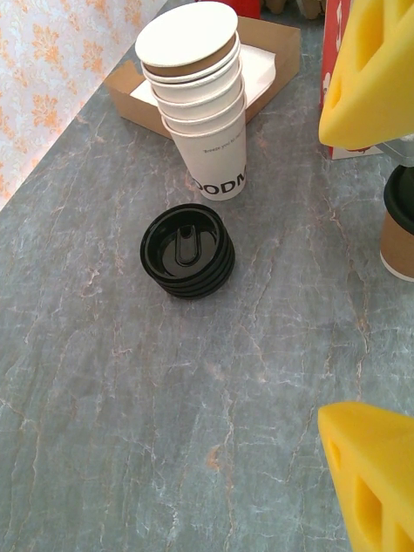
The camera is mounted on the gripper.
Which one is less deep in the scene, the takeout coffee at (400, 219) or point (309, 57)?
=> The takeout coffee at (400, 219).
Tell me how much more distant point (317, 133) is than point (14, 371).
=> About 7.0cm.
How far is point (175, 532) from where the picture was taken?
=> About 27.1cm.
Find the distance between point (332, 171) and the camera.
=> About 41.0cm.
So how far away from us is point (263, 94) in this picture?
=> About 47.5cm.
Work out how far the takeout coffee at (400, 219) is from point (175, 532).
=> About 30.4cm.
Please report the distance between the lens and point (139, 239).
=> About 42.5cm.
